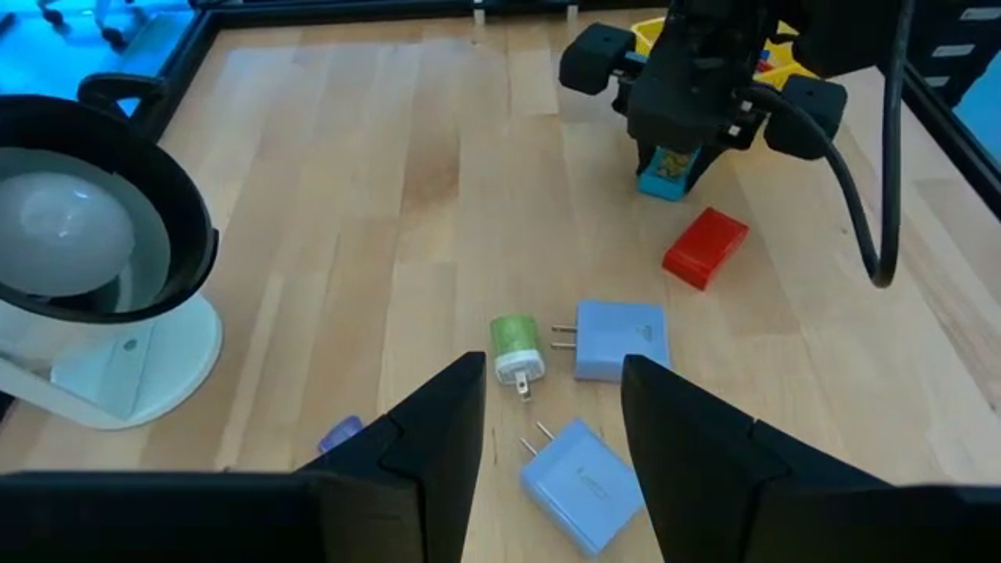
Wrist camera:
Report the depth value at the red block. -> Approx. 36.7cm
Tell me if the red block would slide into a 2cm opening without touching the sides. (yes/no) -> No
